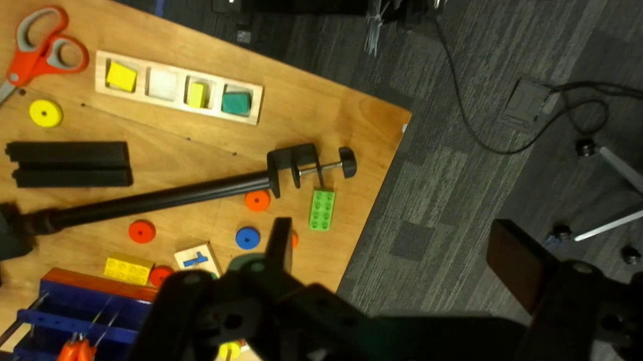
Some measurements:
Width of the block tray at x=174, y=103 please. About 0.054 meters across.
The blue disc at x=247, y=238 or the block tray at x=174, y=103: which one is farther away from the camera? Probably the blue disc.
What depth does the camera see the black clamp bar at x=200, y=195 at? I'd estimate 0.518 meters.
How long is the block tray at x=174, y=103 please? 0.212 meters or so.
